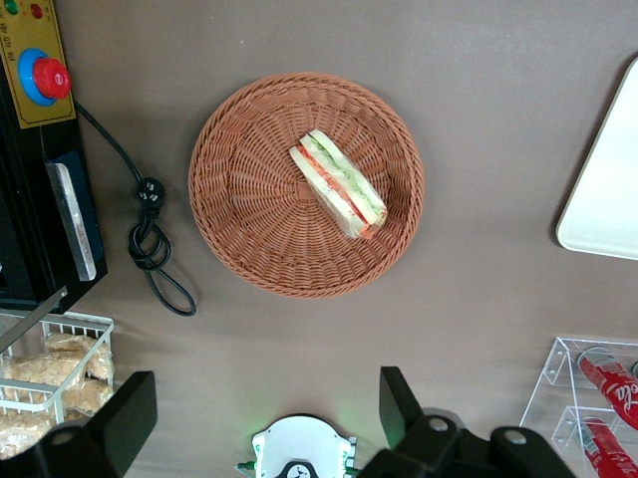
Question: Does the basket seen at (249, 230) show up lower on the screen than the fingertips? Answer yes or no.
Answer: No

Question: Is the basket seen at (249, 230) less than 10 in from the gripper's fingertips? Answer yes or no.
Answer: No

